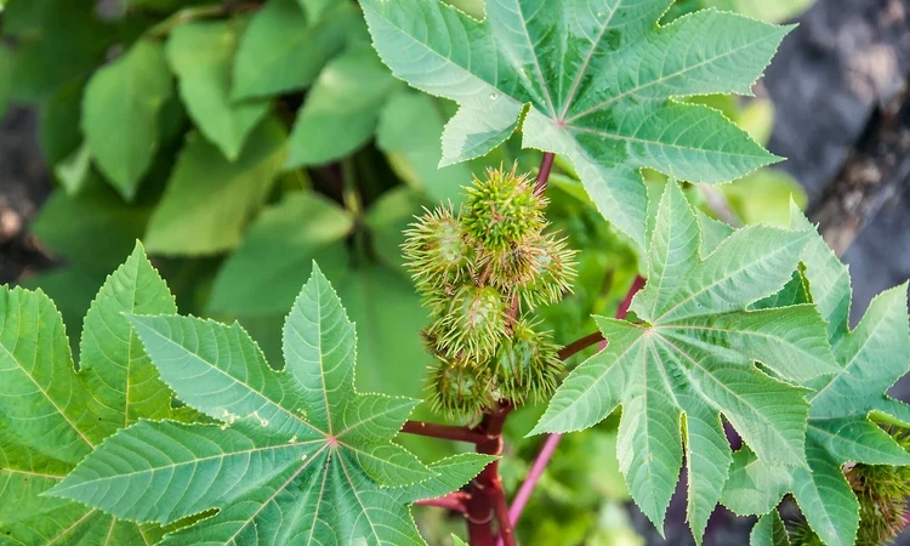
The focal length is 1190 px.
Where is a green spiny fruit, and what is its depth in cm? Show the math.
Location: (502, 210)
Opposite edges: (470, 235), (533, 186)
Apparent size = √((533 - 470)² + (235 - 186)²) = 80 px
Real size ≈ 2.5 cm
Distance = focal length · real size / apparent size = 1190 · 2.5 / 80 = 37.2 cm
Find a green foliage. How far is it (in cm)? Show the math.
Location: (265, 439)
Opposite edges: (83, 461), (487, 458)
Apparent size = √((487 - 83)² + (461 - 458)²) = 404 px
Real size ≈ 12.4 cm
Distance = focal length · real size / apparent size = 1190 · 12.4 / 404 = 36.5 cm
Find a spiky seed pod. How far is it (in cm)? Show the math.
Location: (437, 250)
Opposite edges: (436, 288), (439, 208)
Apparent size = √((439 - 436)² + (288 - 208)²) = 80 px
Real size ≈ 2.6 cm
Distance = focal length · real size / apparent size = 1190 · 2.6 / 80 = 38.7 cm
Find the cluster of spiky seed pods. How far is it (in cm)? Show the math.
Location: (488, 295)
Opposite edges: (478, 414), (493, 171)
Apparent size = √((493 - 478)² + (414 - 171)²) = 243 px
Real size ≈ 7.8 cm
Distance = focal length · real size / apparent size = 1190 · 7.8 / 243 = 38.2 cm
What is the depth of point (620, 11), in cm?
40.8
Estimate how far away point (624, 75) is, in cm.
41.0
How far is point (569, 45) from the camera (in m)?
0.412
